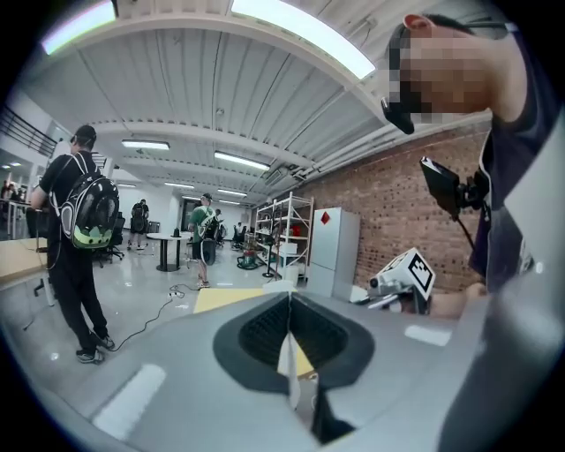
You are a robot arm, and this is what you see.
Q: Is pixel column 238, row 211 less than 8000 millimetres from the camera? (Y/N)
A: Y
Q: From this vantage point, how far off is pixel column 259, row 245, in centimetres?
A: 492.9 centimetres
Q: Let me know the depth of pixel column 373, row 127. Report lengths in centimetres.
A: 158.8 centimetres
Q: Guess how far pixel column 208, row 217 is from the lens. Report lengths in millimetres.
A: 2079 millimetres
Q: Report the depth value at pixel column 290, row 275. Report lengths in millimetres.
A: 2560 millimetres
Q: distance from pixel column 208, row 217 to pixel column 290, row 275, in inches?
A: 73.9 inches
